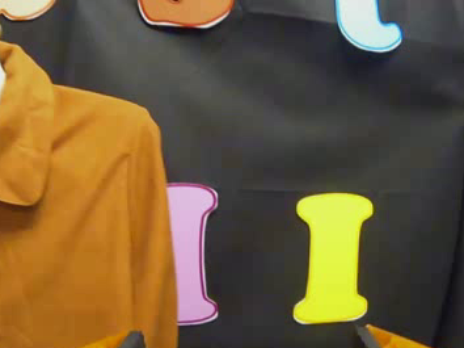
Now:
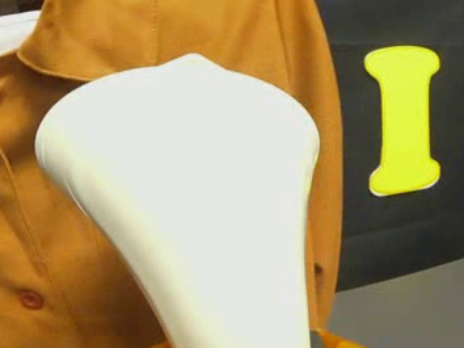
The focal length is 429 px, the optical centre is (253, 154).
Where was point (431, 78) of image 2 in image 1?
[364, 222]
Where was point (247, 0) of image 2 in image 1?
[108, 162]
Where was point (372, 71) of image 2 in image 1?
[303, 215]
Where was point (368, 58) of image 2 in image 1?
[301, 203]
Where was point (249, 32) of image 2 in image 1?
[105, 185]
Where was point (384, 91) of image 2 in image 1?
[314, 233]
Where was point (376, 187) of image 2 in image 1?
[300, 315]
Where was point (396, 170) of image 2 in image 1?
[321, 302]
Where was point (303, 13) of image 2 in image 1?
[151, 173]
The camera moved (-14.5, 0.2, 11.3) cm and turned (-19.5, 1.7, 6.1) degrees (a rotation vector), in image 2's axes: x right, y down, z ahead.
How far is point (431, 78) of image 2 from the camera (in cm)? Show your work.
Match in image 1: (364, 222)
Lens distortion: too large to triangulate
Estimated depth ≈ 81.9 cm
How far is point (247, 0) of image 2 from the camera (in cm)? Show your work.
Match in image 1: (108, 162)
Lens distortion: too large to triangulate
Estimated depth ≈ 24.5 cm
